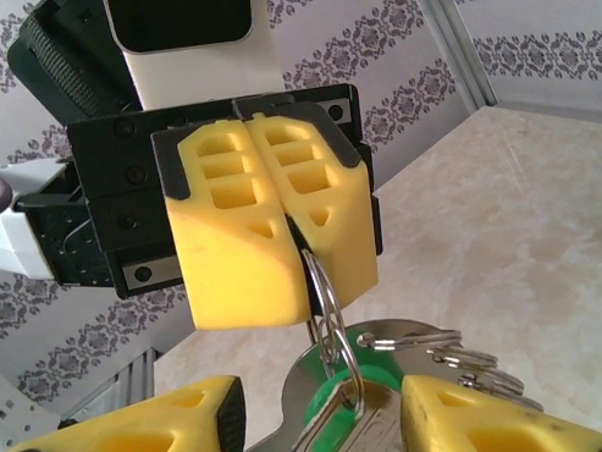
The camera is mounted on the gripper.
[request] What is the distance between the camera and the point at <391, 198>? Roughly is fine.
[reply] 76 cm.
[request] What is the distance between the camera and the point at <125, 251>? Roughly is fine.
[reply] 17 cm.
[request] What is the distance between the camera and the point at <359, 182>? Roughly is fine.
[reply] 12 cm.
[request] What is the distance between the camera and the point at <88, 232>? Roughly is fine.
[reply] 25 cm.
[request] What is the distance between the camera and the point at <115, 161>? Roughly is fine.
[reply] 15 cm.
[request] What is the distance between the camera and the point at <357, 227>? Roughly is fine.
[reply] 11 cm.
